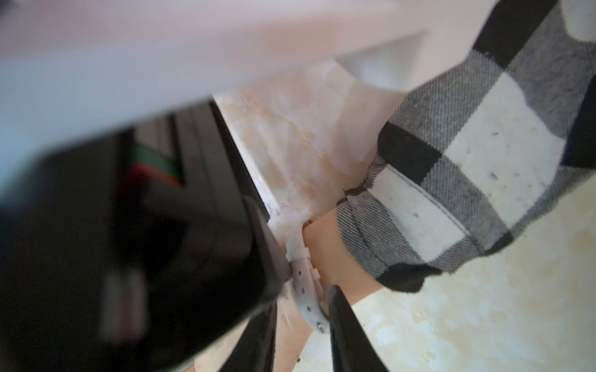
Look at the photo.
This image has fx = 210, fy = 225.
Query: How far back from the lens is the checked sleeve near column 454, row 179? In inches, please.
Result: Maybe 3.3 inches.
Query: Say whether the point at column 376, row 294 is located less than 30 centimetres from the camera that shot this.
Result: yes
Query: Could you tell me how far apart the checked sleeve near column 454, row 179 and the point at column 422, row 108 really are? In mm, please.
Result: roughly 30 millimetres
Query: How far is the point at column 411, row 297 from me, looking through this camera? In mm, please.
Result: The depth is 147 millimetres.
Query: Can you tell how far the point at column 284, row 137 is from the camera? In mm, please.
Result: 146 millimetres.
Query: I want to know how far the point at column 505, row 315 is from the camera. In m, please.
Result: 0.139 metres or so.
